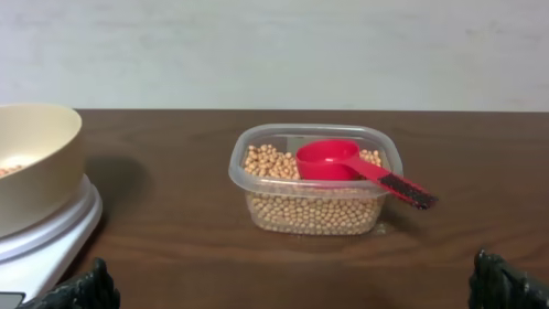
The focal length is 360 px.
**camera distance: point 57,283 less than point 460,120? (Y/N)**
Y

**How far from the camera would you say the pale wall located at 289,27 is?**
~0.559m

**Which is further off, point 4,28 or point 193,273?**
point 4,28

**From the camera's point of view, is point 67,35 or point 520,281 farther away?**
point 67,35

